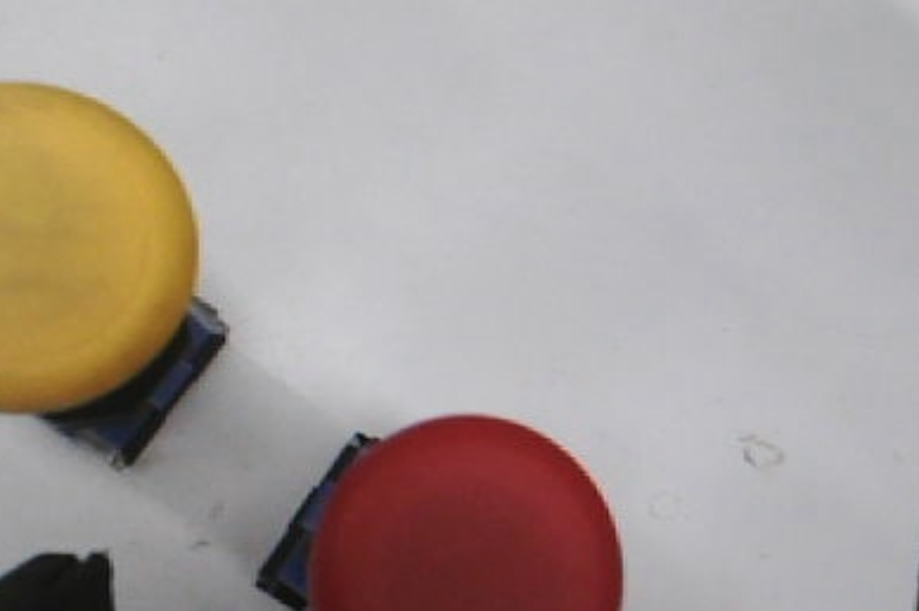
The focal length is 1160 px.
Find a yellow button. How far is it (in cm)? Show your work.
Position in the image: (17, 242)
Edges: (16, 84), (16, 413)
Apparent size = 413 - 84 = 329 px
True size ~ 3.8 cm
Distance = focal length * true size / apparent size = 1160 * 3.8 / 329 = 13.4 cm
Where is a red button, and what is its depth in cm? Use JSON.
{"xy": [467, 576], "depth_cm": 13.8}
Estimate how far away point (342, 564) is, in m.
0.134
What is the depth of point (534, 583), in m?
0.139
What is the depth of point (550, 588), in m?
0.140
